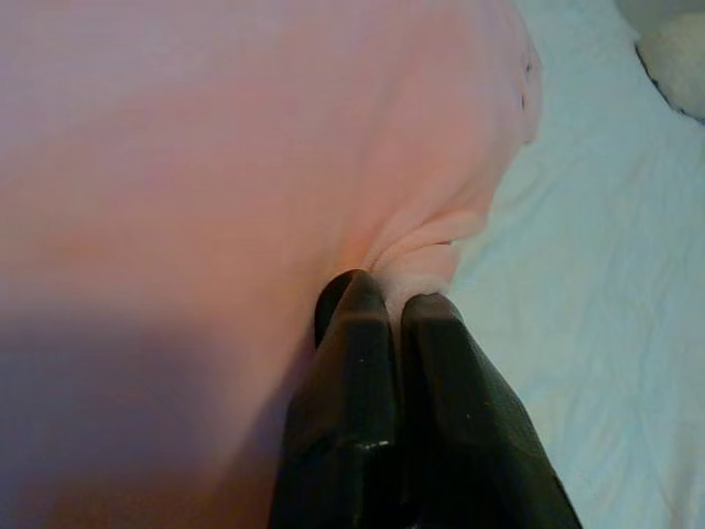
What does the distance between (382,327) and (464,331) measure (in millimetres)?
14

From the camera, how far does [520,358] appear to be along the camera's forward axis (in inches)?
13.54

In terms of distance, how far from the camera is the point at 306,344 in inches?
3.58

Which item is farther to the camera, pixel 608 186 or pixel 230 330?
pixel 608 186

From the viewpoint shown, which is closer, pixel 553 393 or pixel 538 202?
pixel 553 393

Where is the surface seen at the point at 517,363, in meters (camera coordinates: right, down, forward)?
(0.125, 0.077, 0.340)

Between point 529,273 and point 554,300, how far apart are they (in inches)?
1.31

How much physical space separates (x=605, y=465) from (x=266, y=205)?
14.41 inches

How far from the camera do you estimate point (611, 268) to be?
47.4cm

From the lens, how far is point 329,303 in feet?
0.280

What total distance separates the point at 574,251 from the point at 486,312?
16.5 cm

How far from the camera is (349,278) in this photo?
0.090 m

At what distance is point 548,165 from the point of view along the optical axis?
0.499 meters

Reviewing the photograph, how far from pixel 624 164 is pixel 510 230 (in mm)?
322

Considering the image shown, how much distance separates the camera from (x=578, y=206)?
49.5 centimetres

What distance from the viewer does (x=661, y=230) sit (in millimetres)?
581

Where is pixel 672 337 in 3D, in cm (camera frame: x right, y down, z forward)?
(34.1, 8.0, 47.7)

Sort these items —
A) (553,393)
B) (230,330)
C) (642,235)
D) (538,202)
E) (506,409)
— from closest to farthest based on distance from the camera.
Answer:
(506,409)
(230,330)
(553,393)
(538,202)
(642,235)

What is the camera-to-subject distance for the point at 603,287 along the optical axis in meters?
0.450

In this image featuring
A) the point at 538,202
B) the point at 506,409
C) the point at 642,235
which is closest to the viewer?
the point at 506,409

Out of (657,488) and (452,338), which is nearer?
(452,338)

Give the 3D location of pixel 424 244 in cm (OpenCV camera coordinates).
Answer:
(1.7, -0.4, 10.4)
